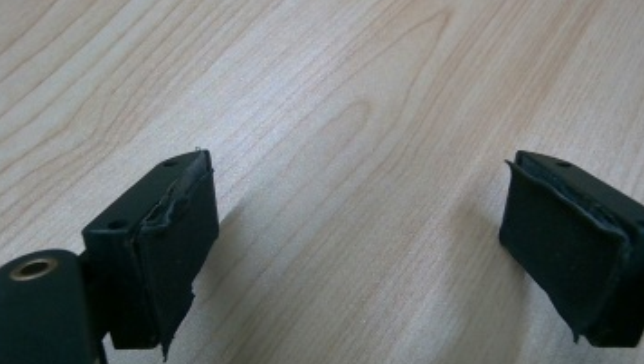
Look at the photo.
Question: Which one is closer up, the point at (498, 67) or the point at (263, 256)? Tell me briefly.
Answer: The point at (263, 256) is the nearer one.

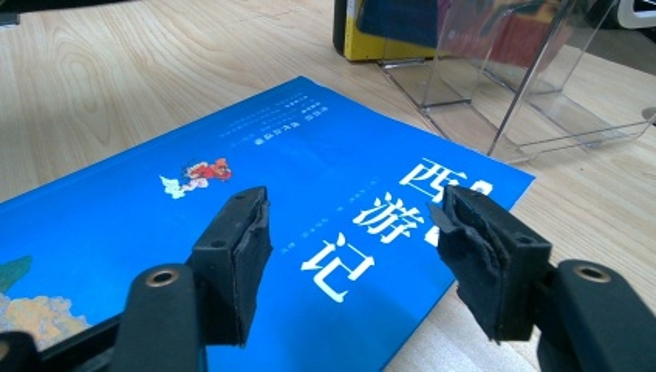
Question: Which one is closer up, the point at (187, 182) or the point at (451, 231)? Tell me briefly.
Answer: The point at (451, 231) is the nearer one.

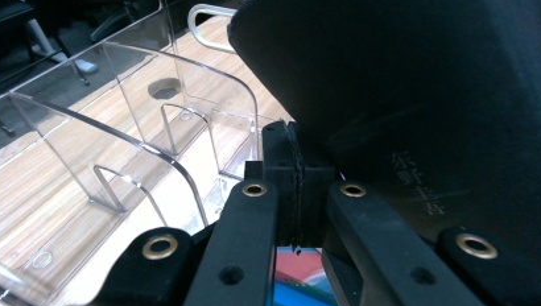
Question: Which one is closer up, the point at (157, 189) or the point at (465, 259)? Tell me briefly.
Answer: The point at (465, 259) is the nearer one.

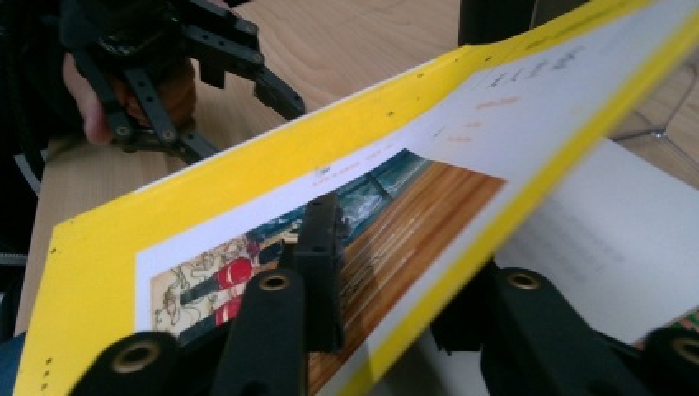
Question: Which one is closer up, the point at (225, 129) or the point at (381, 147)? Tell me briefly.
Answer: The point at (381, 147) is the nearer one.

